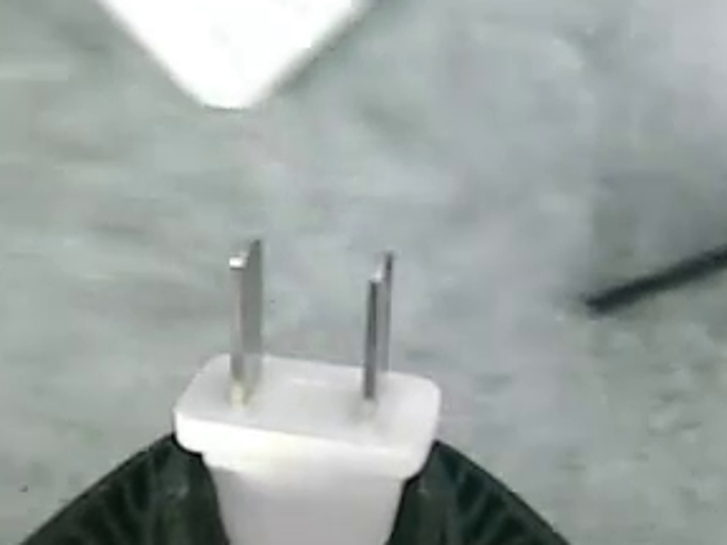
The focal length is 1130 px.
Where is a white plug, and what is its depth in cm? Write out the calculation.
Position in the image: (309, 442)
Edge pixels: (177, 427), (398, 500)
Size in the image = √((398 - 177)² + (500 - 427)²) = 233 px
True size ≈ 2.4 cm
Depth = focal length × true size / size in the image = 1130 × 2.4 / 233 = 11.6 cm
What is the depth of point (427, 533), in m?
0.115
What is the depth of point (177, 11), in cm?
17.3
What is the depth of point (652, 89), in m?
0.200
